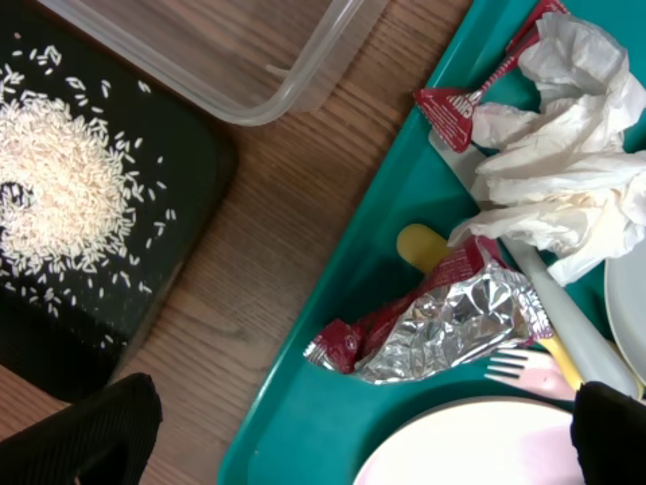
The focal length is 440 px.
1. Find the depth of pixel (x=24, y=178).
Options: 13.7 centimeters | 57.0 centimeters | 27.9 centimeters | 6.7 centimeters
27.9 centimeters
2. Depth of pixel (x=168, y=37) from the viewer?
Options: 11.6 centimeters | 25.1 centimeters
25.1 centimeters
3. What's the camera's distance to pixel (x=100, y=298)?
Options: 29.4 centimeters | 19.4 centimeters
29.4 centimeters
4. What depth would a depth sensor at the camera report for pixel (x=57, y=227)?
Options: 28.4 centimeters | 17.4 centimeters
28.4 centimeters
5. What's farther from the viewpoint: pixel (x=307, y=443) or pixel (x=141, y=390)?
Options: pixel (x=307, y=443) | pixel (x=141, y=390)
pixel (x=307, y=443)
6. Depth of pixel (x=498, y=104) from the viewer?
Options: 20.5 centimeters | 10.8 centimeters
20.5 centimeters
